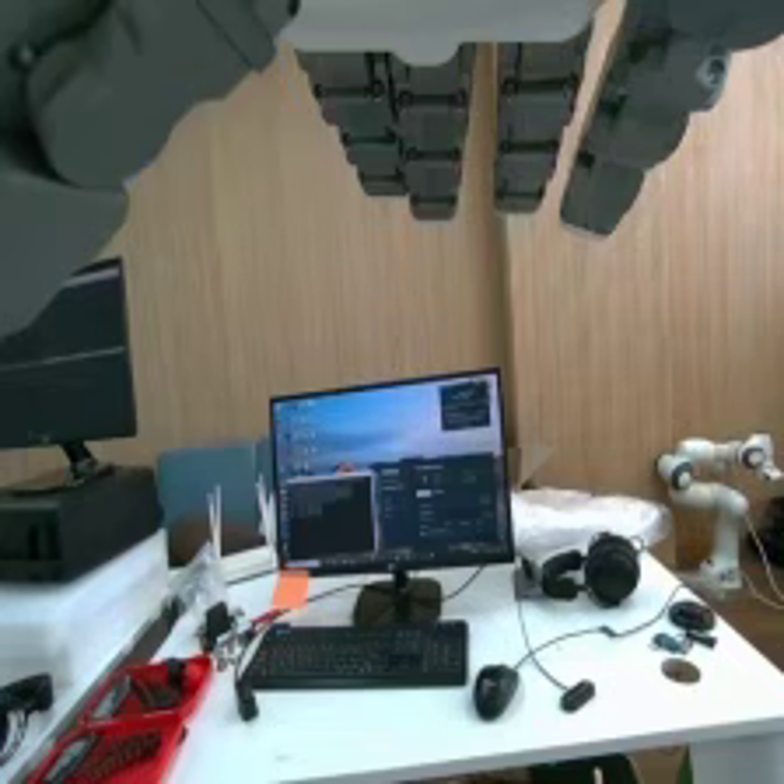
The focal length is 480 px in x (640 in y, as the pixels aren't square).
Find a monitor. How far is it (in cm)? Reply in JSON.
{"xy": [400, 477], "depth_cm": 109.7}
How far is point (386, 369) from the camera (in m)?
2.793
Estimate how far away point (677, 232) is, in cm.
264.7
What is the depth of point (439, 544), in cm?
107.7
